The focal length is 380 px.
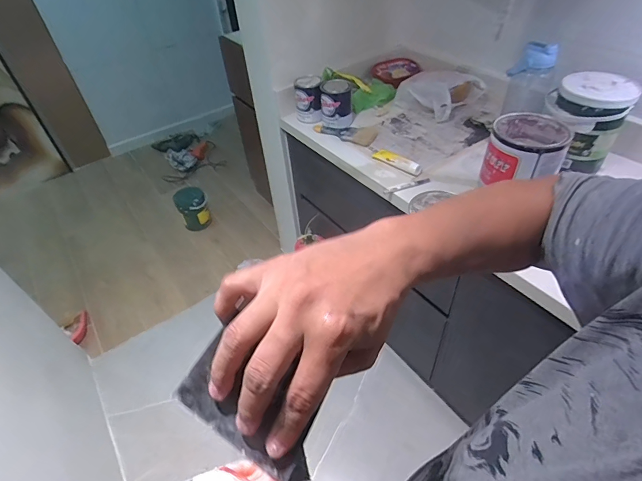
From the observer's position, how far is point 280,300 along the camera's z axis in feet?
0.792

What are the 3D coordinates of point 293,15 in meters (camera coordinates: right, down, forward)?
(-0.118, -0.961, 1.642)

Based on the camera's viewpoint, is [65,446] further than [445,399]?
No

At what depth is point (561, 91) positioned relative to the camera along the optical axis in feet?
3.322

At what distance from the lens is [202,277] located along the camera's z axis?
7.200 feet

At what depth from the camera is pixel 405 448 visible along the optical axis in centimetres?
141.3

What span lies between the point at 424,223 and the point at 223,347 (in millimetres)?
179

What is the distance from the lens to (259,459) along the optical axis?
0.257 meters

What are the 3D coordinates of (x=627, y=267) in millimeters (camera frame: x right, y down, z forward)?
(230, 20, 287)

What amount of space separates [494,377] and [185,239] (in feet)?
6.053

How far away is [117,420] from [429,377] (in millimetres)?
1271

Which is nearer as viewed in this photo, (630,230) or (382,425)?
(630,230)

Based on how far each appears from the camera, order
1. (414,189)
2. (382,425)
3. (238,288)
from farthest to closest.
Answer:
(382,425) > (414,189) > (238,288)

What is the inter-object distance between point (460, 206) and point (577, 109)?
0.841m

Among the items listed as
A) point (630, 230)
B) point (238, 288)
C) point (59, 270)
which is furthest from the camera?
point (59, 270)

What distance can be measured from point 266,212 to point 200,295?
0.670 m

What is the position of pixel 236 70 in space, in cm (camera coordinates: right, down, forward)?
(-45.7, -92.4, 208.6)

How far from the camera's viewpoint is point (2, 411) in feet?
3.050

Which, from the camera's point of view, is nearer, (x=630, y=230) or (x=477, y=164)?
(x=630, y=230)

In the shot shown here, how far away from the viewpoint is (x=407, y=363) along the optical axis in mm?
1587

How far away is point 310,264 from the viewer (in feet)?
0.843

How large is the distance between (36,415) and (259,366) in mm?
1195

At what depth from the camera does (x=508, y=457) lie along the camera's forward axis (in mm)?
302
